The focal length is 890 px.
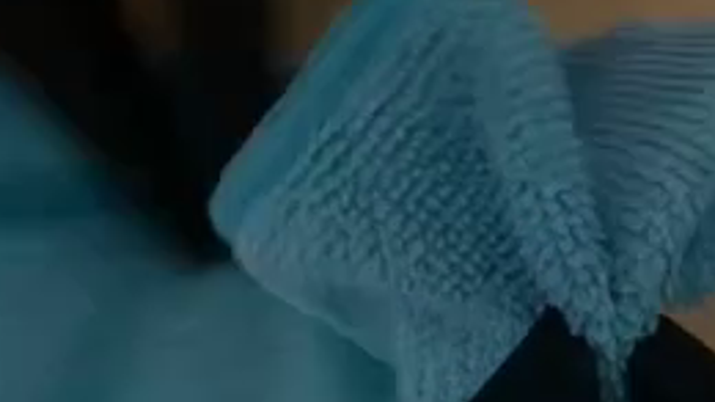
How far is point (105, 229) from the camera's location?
0.162 meters

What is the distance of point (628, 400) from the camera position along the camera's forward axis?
0.284 feet

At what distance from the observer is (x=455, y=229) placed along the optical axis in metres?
0.113

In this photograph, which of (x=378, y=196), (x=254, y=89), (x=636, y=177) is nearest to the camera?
(x=636, y=177)

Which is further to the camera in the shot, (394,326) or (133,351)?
(133,351)

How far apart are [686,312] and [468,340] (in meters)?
0.049

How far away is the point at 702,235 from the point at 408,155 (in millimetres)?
39

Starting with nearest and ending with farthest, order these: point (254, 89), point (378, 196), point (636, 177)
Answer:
point (636, 177) < point (378, 196) < point (254, 89)

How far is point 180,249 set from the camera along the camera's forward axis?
0.158 m

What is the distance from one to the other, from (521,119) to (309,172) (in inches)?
1.26

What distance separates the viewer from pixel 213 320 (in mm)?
156

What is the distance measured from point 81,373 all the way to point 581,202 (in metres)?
0.097

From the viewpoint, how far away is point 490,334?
111 mm

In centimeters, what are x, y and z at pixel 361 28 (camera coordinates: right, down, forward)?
(0.1, -2.3, 12.3)

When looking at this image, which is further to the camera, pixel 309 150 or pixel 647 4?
pixel 647 4

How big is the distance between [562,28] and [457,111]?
4.8cm

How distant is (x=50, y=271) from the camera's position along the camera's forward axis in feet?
0.535

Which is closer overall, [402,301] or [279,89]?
[402,301]

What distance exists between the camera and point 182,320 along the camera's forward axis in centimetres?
15.7

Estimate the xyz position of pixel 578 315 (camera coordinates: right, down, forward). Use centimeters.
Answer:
(2.4, 1.3, 9.6)

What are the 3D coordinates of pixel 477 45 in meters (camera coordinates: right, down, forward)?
(0.015, -0.020, 0.112)

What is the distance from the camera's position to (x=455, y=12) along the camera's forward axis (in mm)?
114

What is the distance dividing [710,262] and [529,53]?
0.111ft
